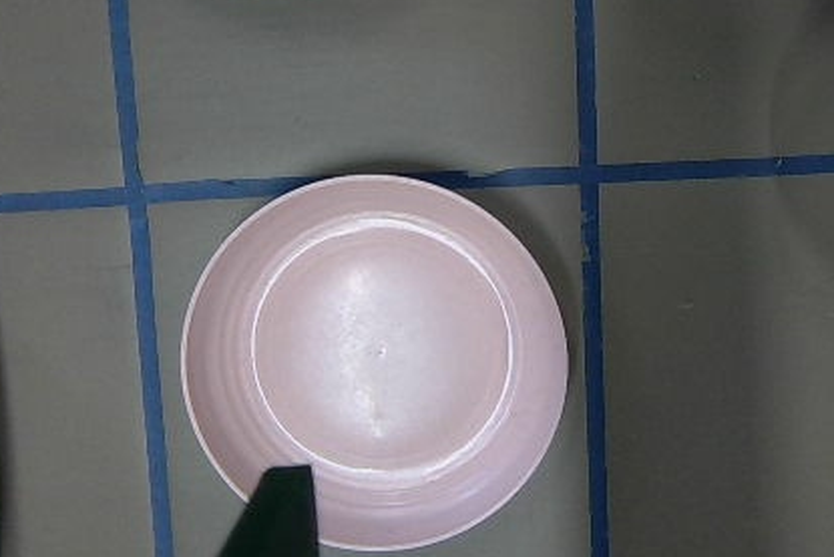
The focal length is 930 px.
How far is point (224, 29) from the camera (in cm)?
49.2
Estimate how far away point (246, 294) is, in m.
0.50
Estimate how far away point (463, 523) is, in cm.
50.2
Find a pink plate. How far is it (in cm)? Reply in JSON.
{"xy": [374, 362], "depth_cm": 51.0}
